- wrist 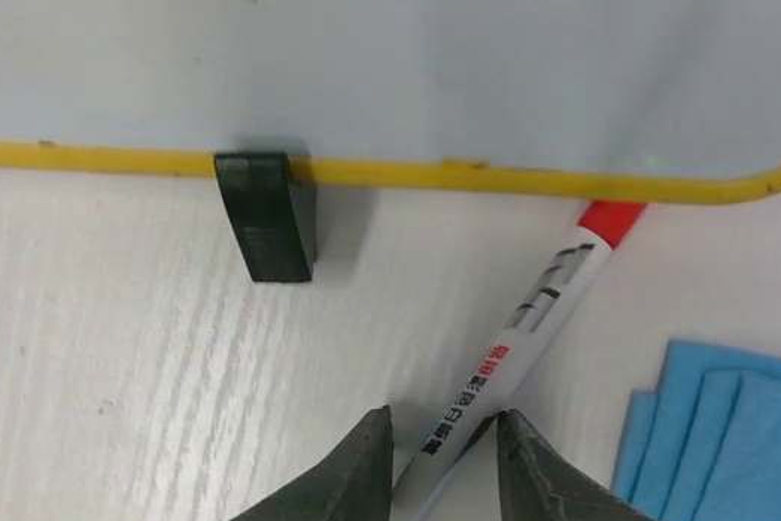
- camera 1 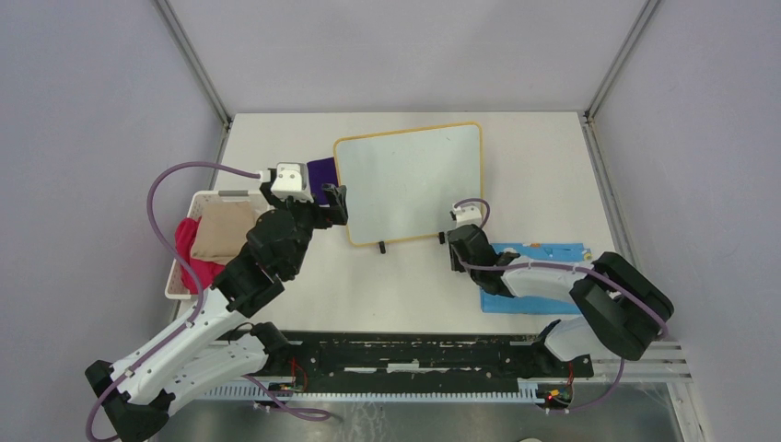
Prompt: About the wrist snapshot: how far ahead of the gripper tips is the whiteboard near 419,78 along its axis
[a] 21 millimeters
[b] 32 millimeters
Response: [a]

